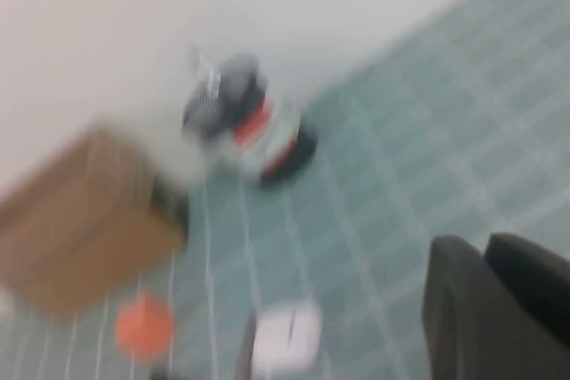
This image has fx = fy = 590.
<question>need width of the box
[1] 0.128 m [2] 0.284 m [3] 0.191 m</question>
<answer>[3]</answer>
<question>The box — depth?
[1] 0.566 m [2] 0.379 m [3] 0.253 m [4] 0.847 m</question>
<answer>[1]</answer>
